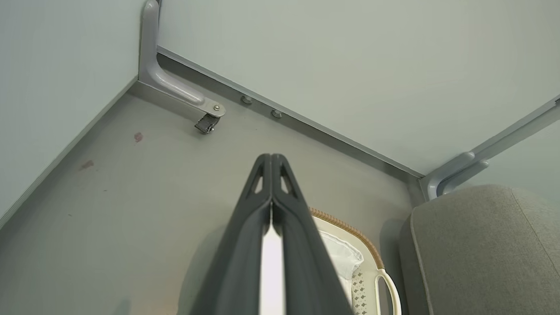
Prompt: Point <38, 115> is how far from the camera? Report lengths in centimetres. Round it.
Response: 28 cm

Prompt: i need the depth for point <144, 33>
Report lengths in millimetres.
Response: 436 mm

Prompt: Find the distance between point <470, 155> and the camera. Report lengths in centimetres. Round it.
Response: 76 cm

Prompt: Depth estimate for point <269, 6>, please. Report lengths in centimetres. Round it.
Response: 51 cm

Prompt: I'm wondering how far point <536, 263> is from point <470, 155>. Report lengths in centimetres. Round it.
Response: 43 cm

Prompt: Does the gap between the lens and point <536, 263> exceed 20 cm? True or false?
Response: True

